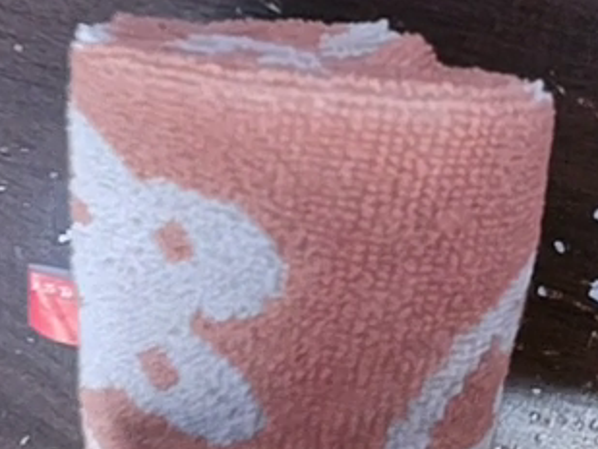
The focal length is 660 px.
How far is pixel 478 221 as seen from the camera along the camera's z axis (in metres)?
0.074

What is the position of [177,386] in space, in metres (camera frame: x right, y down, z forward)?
(-0.018, 0.024, 0.093)

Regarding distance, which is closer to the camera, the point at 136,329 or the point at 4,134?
the point at 136,329

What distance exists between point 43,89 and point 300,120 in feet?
0.323

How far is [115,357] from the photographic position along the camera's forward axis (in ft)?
0.326

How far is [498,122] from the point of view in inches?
2.79

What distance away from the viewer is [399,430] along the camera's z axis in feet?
0.273

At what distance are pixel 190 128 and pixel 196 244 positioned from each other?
0.051ft

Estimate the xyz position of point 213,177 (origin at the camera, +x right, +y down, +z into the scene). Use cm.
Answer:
(-1.1, -0.6, 8.2)

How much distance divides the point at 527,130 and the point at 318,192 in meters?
0.026

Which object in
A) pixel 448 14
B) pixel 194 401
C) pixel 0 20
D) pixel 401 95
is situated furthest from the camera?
pixel 0 20

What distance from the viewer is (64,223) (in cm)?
15.5

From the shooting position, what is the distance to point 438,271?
0.248 feet

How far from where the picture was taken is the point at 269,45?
0.279 feet

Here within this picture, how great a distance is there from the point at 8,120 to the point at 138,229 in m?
0.084

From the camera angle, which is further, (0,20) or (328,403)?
(0,20)

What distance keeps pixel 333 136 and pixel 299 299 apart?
21 mm

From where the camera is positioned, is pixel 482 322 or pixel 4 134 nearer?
pixel 482 322

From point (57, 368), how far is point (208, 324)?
0.099m

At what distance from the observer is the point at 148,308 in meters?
0.093

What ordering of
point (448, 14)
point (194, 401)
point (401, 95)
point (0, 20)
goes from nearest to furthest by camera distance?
point (401, 95), point (194, 401), point (448, 14), point (0, 20)

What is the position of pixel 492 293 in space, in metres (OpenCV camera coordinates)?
(0.024, 0.009, 0.079)

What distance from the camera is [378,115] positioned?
0.071 metres
